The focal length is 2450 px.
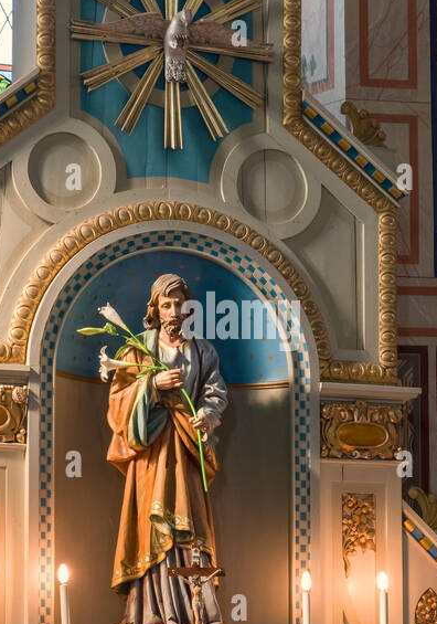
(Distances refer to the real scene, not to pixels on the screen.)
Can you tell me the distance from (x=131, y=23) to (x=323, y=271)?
5.56ft

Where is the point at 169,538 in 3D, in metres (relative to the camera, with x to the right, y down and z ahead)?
(-0.25, 1.14, 12.38)

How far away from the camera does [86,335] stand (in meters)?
12.9

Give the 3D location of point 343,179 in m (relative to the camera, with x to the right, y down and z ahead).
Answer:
(0.69, -0.73, 13.52)

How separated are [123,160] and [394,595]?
2.72 m

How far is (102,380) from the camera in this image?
42.4 ft

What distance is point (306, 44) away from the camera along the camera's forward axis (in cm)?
1500

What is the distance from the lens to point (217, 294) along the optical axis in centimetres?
1323

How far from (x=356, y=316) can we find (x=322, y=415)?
653 millimetres

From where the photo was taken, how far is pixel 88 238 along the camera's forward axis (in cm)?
1282

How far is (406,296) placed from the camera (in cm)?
1435

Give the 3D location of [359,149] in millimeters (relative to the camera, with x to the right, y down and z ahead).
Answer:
(775, -893, 13520)

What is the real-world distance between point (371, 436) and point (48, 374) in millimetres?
1827

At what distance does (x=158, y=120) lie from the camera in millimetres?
13221

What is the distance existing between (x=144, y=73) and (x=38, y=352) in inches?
67.3

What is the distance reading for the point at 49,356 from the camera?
12647 mm

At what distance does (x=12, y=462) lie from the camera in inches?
489

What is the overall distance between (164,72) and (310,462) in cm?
223
